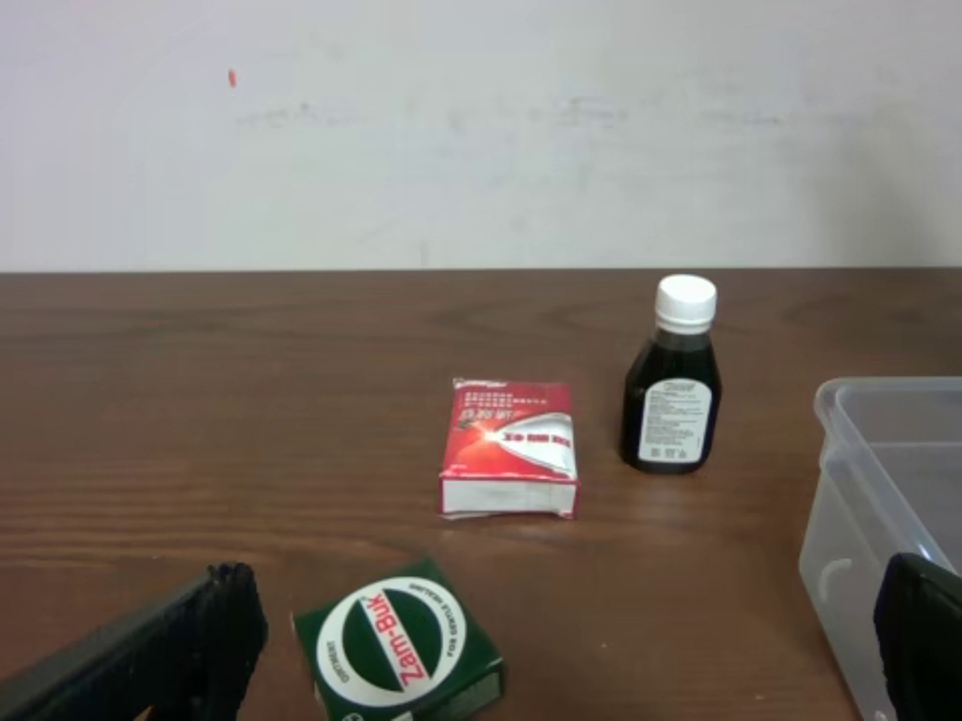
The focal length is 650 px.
Would moving the gripper left take it toward the white cap at <684, 291>?
1) No
2) Yes
Answer:
1
For the small dark bottle to end up at the red box at <512, 439>, does it shift right or left?
1) right
2) left
Answer:
2
choose left or right: which way must the container at <960, 457> move to be horizontally centred in the image?
1) left
2) right
Answer:
1
